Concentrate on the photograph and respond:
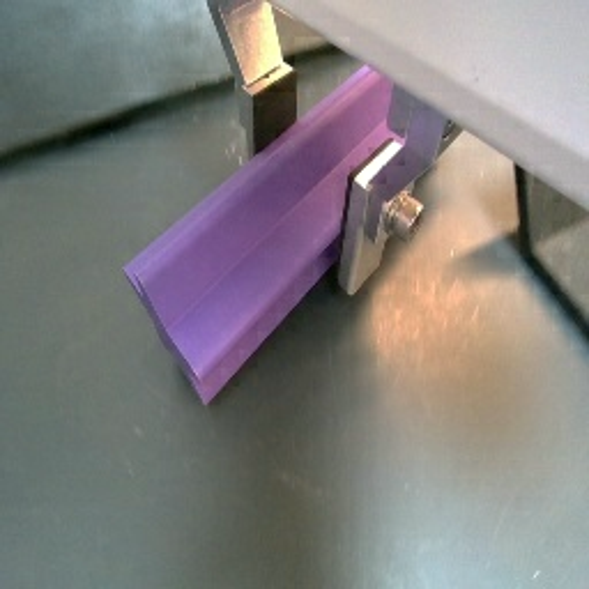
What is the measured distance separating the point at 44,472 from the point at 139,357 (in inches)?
1.61

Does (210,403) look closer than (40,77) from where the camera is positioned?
Yes

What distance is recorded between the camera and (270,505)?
0.11 metres

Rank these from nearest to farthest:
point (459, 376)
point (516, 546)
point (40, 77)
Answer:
point (516, 546), point (459, 376), point (40, 77)

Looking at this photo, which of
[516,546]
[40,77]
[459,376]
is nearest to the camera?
[516,546]

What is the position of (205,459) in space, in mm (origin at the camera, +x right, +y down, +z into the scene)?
(-27, 41, 121)

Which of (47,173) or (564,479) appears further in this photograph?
(47,173)

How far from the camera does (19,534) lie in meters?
0.11

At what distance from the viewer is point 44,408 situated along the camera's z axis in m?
0.13

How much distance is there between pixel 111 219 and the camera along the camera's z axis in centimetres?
17.6

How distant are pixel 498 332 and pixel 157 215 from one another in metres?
0.15

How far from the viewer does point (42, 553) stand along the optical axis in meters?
0.11

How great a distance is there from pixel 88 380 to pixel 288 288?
3.19 inches

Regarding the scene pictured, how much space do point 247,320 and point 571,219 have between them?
138 mm

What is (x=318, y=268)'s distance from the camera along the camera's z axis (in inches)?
5.37

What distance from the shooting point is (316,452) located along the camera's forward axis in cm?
12.0

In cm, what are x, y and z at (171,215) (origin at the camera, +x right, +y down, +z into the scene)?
(-5.6, -3.0, 17.5)

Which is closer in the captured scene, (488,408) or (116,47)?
(488,408)

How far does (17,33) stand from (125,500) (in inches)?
7.63

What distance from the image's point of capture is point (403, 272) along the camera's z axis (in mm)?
152

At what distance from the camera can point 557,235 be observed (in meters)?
0.15

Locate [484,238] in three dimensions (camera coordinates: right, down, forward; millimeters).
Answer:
(87, -20, 159)

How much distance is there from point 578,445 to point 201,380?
123 mm
